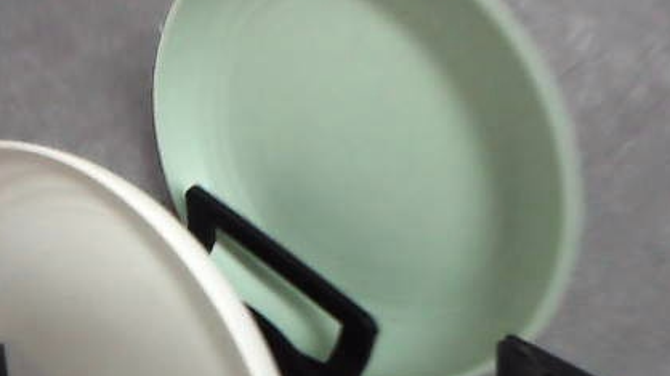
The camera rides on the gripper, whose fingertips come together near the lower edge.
left-right and up-down from the tool axis to the pale green plate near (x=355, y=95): Right 4 cm, up 1 cm.
fingertips to the pale green plate along approach axis: 20 cm.
